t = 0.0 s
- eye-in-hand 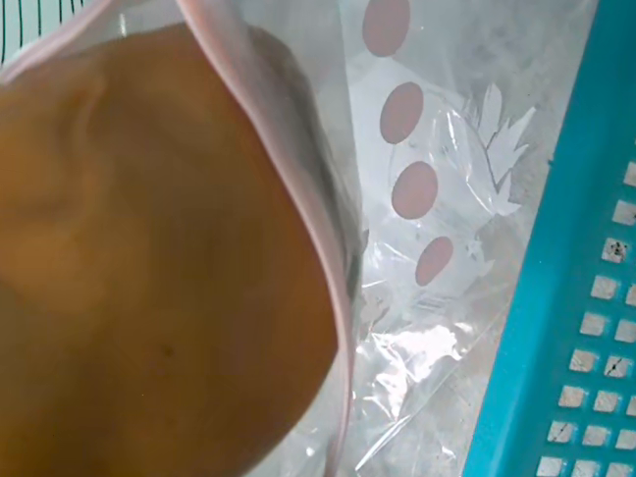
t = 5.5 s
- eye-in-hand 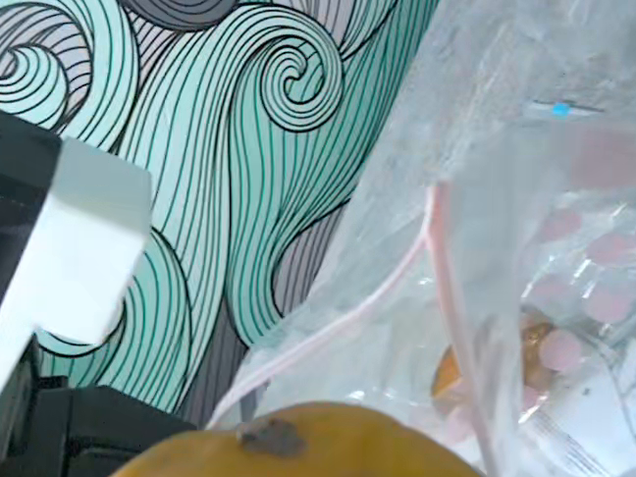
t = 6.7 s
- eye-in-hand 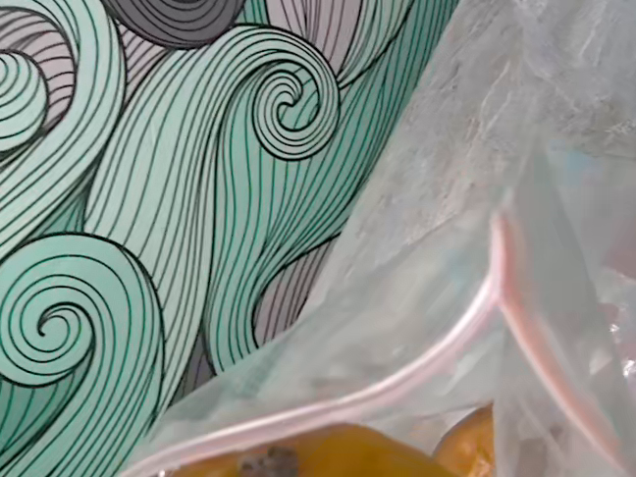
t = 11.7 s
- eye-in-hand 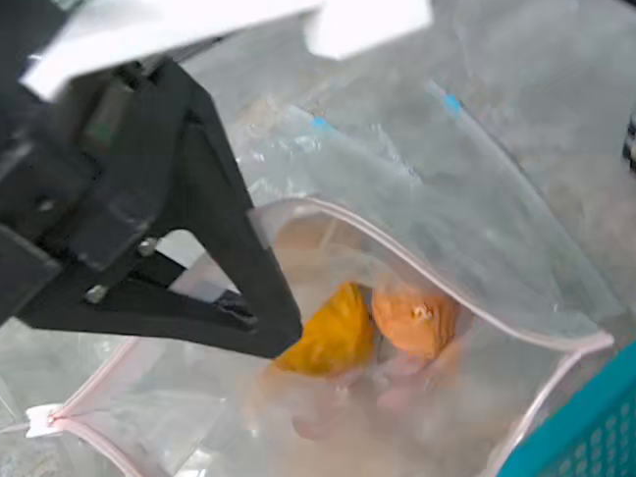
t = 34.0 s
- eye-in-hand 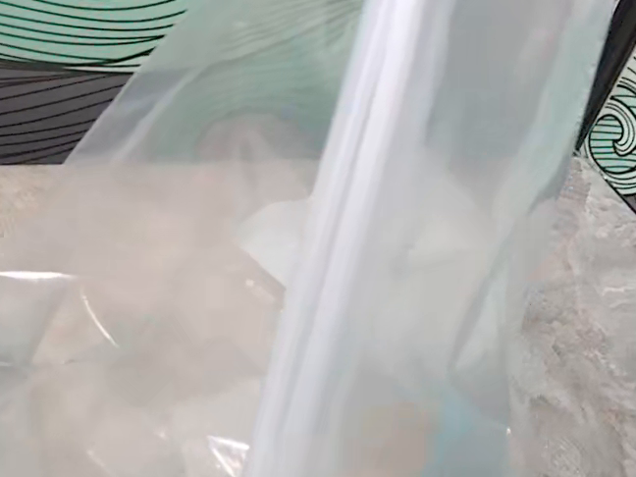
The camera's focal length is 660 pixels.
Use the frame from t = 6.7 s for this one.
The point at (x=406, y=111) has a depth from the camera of 27.1 in.
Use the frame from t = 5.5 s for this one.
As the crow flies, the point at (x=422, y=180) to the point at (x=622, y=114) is 7.8 in.
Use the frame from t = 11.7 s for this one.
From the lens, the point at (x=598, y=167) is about 20.9 in away.
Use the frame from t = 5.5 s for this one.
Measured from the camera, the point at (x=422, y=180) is 24.4 in away.
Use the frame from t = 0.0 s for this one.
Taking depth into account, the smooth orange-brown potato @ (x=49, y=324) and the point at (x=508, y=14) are 13.0 in apart.
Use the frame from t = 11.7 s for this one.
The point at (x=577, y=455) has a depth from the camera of 12.8 in.
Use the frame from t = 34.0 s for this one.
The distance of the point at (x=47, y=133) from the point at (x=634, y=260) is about 23.9 in.
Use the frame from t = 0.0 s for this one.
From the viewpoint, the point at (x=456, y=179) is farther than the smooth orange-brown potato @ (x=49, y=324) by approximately 11.3 in.
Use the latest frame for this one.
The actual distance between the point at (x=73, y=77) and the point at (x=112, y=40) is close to 1.9 in.
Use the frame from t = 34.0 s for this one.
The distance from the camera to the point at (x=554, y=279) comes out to 25.5 in.
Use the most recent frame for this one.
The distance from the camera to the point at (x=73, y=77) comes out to 23.3 in.
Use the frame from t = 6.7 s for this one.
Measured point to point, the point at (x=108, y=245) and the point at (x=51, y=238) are 2.0 in apart.
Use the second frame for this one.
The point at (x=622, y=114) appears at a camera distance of 18.4 in.
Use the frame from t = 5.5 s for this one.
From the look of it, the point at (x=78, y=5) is 24.0 in from the camera.
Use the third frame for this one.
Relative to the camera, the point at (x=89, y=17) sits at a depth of 23.2 in.
